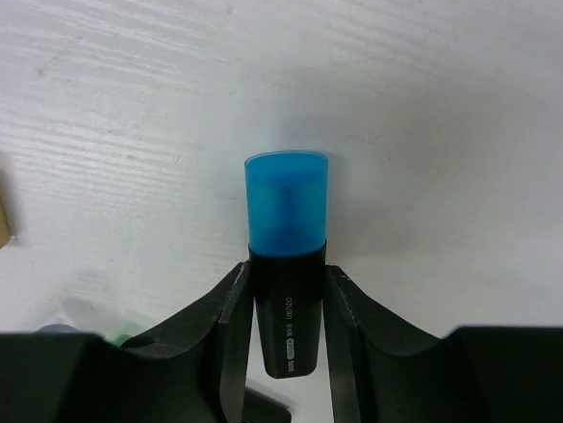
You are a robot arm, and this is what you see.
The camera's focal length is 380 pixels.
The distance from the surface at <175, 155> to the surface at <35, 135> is 5cm.
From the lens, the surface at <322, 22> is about 11cm away.
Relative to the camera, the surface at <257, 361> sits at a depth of 9cm.
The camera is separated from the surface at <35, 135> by 13cm.
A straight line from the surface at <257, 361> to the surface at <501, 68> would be 12cm long.
